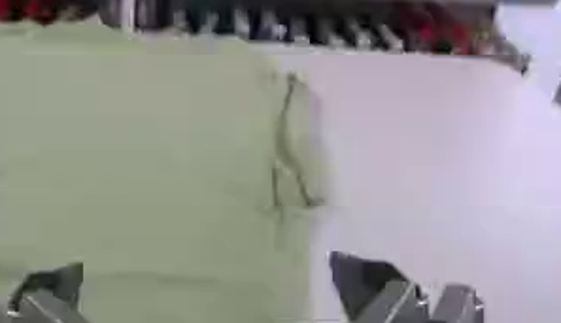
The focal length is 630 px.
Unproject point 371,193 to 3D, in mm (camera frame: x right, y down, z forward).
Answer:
(53, 19, 391)

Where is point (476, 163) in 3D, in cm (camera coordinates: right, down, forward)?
(12.8, 0.1, 43.7)

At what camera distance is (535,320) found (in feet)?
1.013

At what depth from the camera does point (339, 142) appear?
445 millimetres

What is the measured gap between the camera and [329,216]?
0.366 metres

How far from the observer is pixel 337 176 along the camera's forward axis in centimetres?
40.4

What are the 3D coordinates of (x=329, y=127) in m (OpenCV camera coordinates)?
(0.034, -0.025, 0.464)

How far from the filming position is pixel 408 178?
0.409 m

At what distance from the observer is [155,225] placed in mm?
341

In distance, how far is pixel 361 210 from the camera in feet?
1.228

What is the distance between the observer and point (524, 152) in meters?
0.459

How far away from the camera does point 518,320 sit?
30.8 cm
